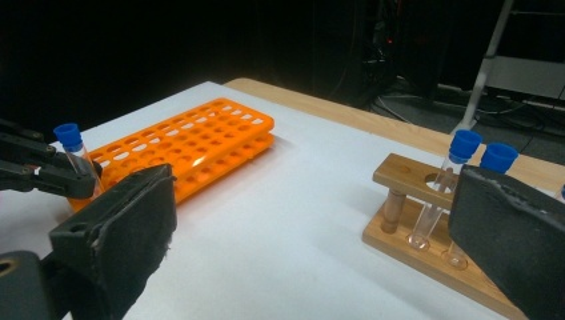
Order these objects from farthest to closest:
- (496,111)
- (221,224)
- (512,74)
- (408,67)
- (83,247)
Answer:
(408,67)
(496,111)
(512,74)
(221,224)
(83,247)

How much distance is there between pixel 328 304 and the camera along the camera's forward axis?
0.757ft

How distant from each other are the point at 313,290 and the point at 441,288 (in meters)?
0.104

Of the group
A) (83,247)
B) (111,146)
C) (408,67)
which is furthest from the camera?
(408,67)

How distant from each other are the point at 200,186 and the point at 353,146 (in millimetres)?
217

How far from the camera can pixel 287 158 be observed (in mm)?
399

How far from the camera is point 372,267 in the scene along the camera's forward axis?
256 millimetres

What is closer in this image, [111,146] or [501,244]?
[501,244]

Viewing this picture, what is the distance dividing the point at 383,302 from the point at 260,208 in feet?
0.499

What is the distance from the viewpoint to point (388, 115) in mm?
1782

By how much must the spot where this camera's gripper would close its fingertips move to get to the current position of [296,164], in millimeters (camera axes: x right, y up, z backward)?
(11, -1, -272)

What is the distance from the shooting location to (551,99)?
1642mm

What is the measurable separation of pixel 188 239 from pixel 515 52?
186.9 centimetres

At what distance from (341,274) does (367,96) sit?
5.621 ft

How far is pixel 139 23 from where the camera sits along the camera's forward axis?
1.109m

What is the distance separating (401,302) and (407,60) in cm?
197.2

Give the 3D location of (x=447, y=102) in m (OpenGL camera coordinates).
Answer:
(1.074, 0.372, -1.872)

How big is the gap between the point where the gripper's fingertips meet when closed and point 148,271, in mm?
62

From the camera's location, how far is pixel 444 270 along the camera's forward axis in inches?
9.20

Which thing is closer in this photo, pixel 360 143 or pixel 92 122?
pixel 360 143

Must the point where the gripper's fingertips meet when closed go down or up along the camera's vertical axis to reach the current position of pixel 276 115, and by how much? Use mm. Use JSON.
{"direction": "up", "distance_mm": 83}

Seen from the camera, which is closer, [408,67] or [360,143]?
[360,143]

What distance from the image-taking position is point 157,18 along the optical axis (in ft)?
3.832

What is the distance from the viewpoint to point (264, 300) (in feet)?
0.777

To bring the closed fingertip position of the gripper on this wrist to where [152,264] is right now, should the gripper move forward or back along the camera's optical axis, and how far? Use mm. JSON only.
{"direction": "back", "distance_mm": 37}

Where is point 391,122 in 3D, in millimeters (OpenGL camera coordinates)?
(189, 64, -500)

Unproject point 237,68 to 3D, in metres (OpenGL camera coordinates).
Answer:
(-0.247, 0.508, -1.626)
